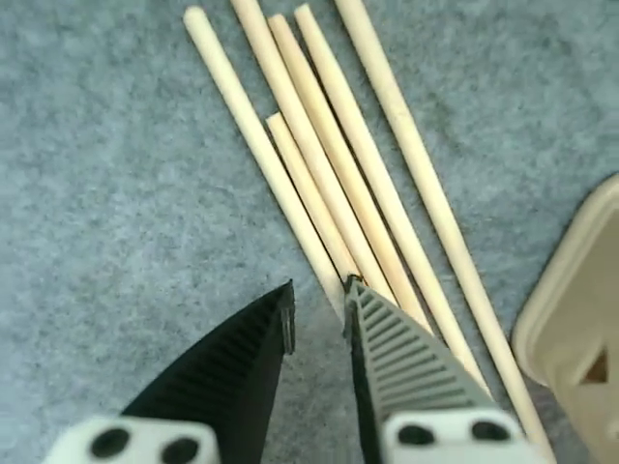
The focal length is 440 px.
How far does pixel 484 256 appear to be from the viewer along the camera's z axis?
0.128 meters

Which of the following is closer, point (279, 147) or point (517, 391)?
point (279, 147)

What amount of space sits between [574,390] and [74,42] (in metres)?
0.154

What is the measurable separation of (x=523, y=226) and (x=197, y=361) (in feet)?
0.312

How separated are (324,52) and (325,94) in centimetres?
1.0

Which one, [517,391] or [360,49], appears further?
[517,391]

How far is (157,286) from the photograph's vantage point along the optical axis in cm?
13.3

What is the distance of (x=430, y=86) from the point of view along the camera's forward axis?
0.373ft

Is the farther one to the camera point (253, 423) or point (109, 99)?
point (109, 99)

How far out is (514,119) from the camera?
0.116m

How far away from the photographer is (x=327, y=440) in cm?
15.2

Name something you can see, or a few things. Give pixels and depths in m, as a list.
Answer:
- loose chopsticks (334,164): 0.118 m

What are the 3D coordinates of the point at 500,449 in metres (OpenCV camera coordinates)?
(0.028, 0.032, 0.065)

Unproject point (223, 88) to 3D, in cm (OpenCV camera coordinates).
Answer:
(-2.2, -3.7, 11.2)

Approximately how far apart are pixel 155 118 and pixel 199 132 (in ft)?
0.040

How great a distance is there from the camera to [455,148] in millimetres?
119

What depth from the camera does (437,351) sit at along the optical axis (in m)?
0.089

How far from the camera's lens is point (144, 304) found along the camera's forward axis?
13.5 cm
